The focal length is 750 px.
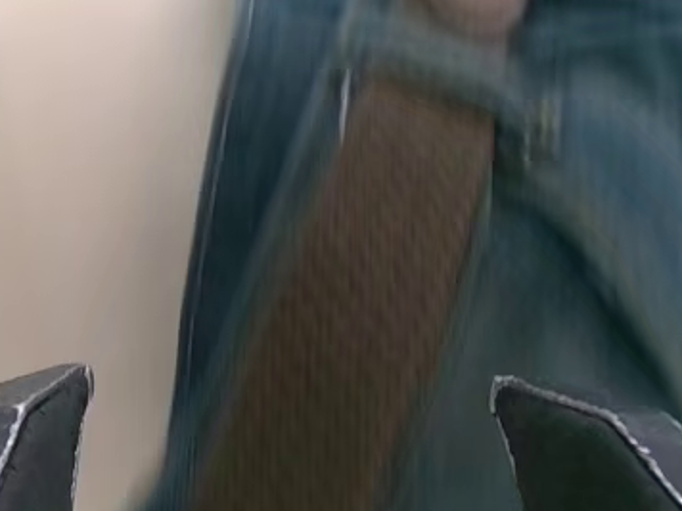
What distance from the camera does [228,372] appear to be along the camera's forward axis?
0.497ft

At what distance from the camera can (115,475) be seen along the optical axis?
5.54 inches

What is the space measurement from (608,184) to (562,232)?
0.019 metres

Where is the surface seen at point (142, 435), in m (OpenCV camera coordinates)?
(-0.040, 0.036, 0.145)

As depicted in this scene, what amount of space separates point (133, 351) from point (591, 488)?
0.101 m

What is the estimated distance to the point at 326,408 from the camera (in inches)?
5.84

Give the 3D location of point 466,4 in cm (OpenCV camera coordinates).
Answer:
(2.9, -5.9, 18.5)

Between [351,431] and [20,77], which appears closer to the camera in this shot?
[351,431]

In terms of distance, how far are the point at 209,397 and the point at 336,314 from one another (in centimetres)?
3.1

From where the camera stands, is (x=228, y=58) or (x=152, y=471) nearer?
(x=152, y=471)

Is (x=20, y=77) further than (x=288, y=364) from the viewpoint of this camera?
Yes

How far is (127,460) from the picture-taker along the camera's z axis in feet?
0.467

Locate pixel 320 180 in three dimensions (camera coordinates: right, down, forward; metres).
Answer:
(-0.004, -0.015, 0.159)

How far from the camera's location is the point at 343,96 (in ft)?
0.555

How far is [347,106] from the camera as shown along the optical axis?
0.167 metres

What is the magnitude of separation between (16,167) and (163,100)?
40mm

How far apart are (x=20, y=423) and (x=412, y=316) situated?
9.1cm

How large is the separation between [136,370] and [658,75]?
14.6 cm

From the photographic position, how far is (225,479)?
0.465 ft

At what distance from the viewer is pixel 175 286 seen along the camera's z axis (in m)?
0.162

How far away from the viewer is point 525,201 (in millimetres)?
171
